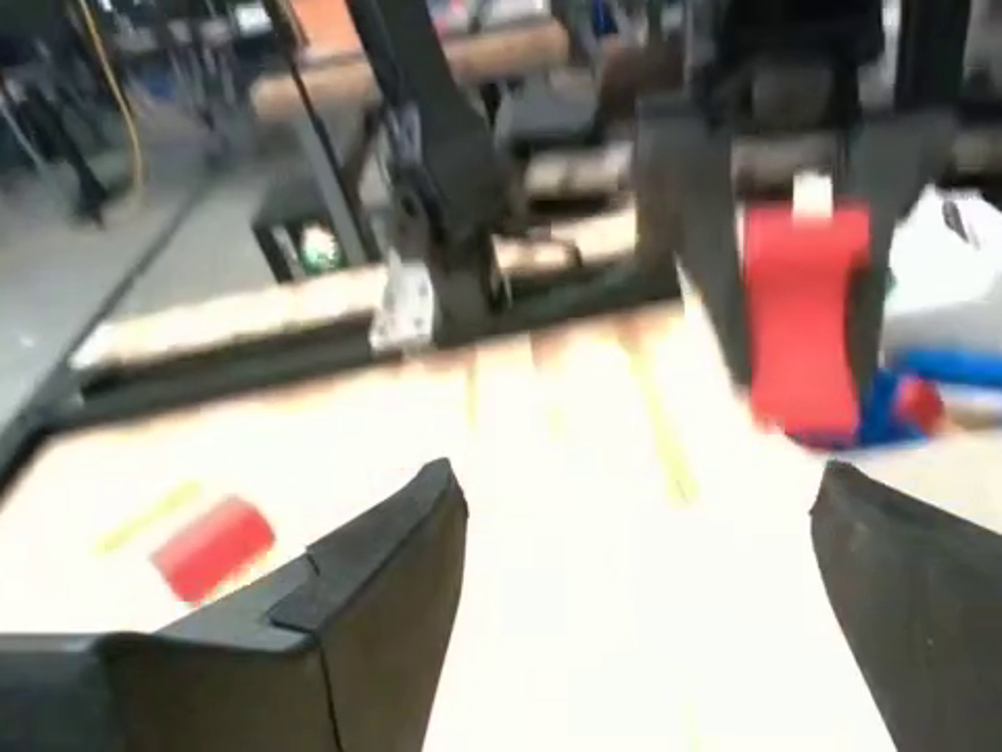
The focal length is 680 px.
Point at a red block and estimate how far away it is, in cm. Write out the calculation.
Location: (226, 535)
Edges: (194, 522), (233, 573)
Apparent size = sqrt((233 - 194)^2 + (573 - 522)^2) = 64 px
Physical size: about 3.7 cm
Distance from the camera = focal length * physical size / apparent size = 680 * 3.7 / 64 = 39.3 cm
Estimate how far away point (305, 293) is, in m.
0.679
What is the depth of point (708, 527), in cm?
36.6
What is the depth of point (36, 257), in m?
3.434
